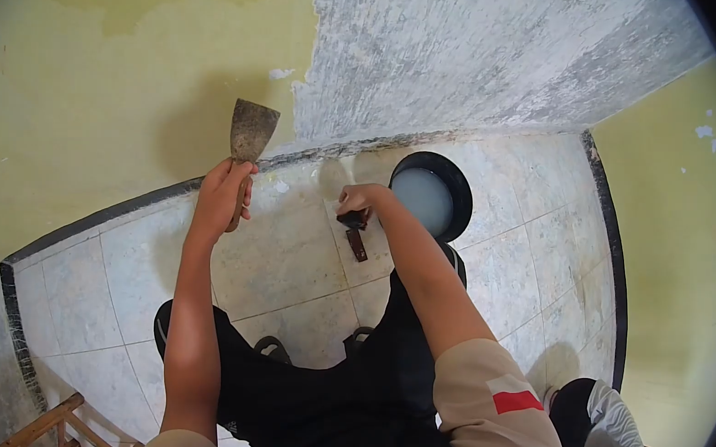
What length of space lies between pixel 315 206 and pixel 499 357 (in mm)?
696

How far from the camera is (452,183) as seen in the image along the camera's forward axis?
2.418 ft

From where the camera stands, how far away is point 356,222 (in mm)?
680

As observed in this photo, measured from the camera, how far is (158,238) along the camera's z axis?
28.15 inches

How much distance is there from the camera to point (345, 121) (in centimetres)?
66.1

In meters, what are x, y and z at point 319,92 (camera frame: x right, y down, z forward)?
(-0.070, -0.257, 0.501)

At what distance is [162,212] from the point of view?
0.728 metres

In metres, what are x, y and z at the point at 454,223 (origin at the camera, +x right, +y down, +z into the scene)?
(0.258, -0.002, 0.721)

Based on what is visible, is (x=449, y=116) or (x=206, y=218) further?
(x=449, y=116)

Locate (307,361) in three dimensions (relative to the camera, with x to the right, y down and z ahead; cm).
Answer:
(-14.6, 41.6, 76.5)

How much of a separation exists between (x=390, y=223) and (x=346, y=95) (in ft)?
0.932

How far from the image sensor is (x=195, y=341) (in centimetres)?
29.6

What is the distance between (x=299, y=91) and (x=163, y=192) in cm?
53.3

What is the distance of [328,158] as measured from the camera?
86.2cm

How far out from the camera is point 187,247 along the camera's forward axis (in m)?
0.325

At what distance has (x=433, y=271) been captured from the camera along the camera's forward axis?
37.4cm

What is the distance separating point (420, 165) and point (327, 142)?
0.262 meters

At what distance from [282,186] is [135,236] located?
20.54 inches

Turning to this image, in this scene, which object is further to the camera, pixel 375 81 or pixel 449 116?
pixel 449 116

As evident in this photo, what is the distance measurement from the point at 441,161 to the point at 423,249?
39.1cm

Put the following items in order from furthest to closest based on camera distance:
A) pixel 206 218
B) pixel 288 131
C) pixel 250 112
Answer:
pixel 288 131
pixel 250 112
pixel 206 218

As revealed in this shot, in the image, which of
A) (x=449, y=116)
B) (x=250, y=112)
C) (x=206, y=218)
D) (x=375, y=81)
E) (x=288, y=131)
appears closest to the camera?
(x=206, y=218)

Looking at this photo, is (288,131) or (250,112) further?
(288,131)
